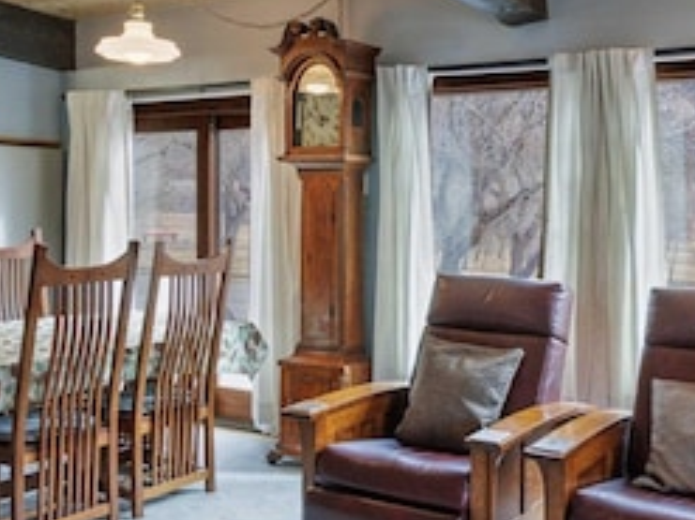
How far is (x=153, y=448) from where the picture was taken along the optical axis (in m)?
3.86

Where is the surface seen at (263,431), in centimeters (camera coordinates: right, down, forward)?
(-41, 92, 489)

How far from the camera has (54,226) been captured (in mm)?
5848

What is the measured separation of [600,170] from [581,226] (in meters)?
0.26

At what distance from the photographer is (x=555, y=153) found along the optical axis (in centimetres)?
363

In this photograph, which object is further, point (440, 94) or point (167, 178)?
point (167, 178)

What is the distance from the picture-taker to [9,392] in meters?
3.32

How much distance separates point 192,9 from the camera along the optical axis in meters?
5.06

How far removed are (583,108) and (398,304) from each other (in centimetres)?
132

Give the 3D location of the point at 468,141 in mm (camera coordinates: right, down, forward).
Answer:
(608, -584, 4166)

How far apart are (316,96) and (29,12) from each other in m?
2.21

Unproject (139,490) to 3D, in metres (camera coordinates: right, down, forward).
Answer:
(-0.79, 0.91, 3.72)

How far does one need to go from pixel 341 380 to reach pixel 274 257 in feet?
3.20

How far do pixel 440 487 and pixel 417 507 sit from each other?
10 centimetres

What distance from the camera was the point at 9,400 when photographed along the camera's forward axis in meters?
3.33

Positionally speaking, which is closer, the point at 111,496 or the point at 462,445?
the point at 462,445

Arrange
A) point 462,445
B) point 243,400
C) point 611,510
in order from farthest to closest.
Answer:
point 243,400 → point 462,445 → point 611,510

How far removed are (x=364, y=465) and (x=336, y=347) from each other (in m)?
1.36

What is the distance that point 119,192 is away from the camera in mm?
5413

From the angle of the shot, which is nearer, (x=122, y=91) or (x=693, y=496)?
(x=693, y=496)

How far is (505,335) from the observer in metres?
3.18

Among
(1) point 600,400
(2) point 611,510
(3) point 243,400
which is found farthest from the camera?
(3) point 243,400

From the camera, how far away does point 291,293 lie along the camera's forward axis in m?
4.71
